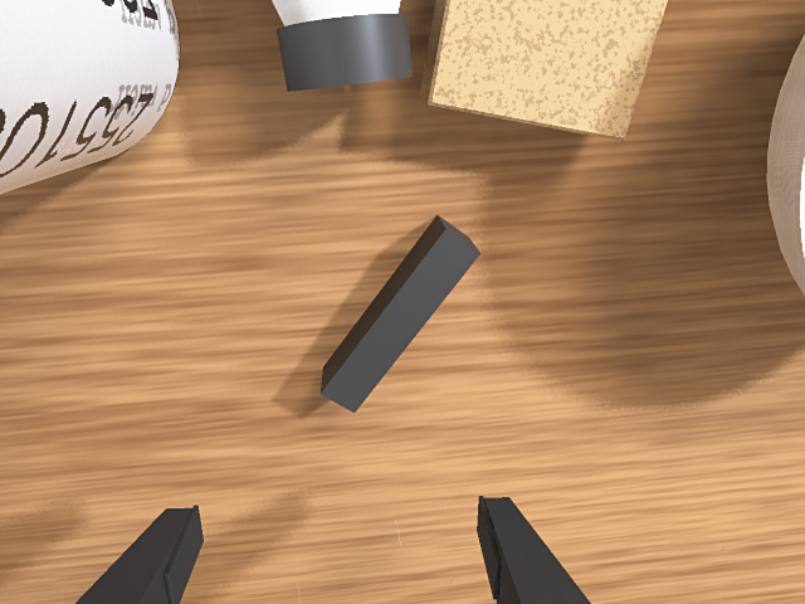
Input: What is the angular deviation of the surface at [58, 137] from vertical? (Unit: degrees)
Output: 0°
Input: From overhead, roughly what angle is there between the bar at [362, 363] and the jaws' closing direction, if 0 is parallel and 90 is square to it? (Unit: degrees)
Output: 54°
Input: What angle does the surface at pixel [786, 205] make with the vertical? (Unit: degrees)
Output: 12°
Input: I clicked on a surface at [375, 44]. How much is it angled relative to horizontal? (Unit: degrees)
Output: 26°
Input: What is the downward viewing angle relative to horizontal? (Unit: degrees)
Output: 67°
